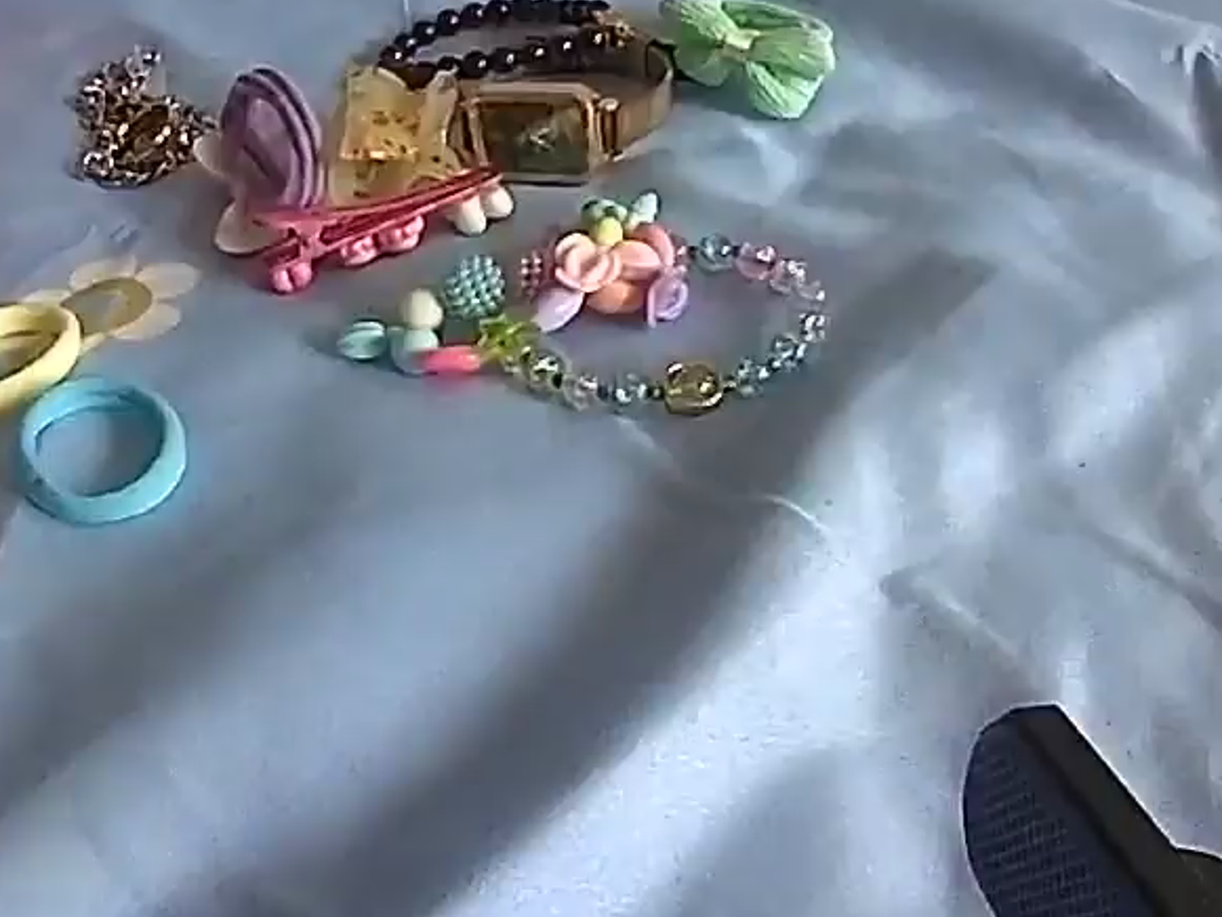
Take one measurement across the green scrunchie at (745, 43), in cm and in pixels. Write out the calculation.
Physical size ≈ 4.4 cm
Edge pixels: (659, 21), (827, 77)
Apparent size = sqrt((827 - 659)^2 + (77 - 21)^2) = 177 px
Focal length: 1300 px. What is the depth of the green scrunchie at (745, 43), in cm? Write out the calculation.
Distance = focal length * physical size / apparent size = 1300 * 4.4 / 177 = 32.3 cm
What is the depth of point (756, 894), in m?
0.162
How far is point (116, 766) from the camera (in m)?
0.183
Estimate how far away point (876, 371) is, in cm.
22.6
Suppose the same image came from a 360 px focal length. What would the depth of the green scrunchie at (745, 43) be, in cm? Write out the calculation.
Distance = focal length * physical size / apparent size = 360 * 4.4 / 177 = 8.9 cm
